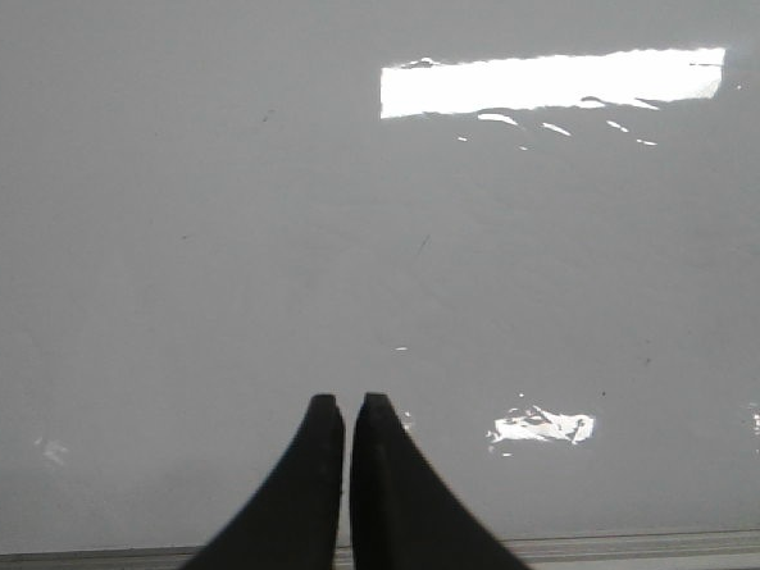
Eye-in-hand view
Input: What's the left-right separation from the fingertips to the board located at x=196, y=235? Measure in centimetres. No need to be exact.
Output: I'd say 7 centimetres left.
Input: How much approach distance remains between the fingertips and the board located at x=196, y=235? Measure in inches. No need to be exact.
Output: Looks like 7 inches.
